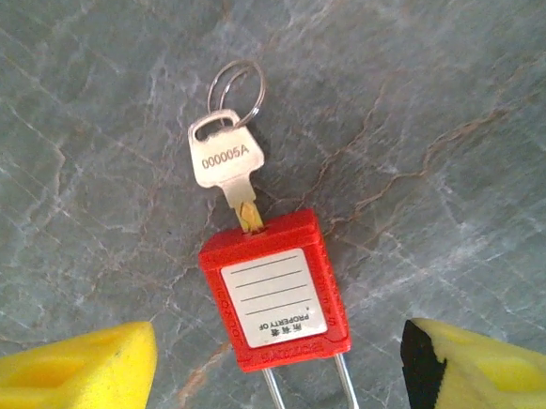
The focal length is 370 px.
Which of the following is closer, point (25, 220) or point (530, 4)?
point (530, 4)

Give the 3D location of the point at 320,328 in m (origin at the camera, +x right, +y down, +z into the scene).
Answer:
(0.015, 0.040, 0.119)

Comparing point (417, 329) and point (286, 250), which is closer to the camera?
point (417, 329)

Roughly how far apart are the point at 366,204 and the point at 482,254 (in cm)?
4.4

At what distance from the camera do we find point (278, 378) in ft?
0.485

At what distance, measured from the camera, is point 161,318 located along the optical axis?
0.479 ft

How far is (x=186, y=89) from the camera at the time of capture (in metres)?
0.123

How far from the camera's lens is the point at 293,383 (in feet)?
0.484

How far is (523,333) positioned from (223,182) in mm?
119

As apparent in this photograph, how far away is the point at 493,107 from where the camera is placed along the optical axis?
115 millimetres

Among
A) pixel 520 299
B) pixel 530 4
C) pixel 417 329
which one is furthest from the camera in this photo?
pixel 520 299

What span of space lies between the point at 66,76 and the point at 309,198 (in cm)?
9.4

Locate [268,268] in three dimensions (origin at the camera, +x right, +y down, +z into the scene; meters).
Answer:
(-0.001, 0.020, 0.115)

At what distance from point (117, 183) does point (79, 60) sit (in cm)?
4.4

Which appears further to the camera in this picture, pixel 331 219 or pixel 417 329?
pixel 331 219

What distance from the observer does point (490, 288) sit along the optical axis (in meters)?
0.130

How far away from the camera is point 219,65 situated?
0.394ft

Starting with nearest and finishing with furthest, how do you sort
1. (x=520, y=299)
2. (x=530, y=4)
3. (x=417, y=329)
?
(x=417, y=329) < (x=530, y=4) < (x=520, y=299)

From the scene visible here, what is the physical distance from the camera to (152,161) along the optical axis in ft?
0.428

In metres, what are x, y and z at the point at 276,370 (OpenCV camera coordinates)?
(0.001, 0.066, 0.147)

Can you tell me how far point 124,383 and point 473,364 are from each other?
0.233 ft

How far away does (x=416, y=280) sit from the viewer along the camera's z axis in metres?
0.131

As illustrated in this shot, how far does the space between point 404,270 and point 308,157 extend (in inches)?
2.08
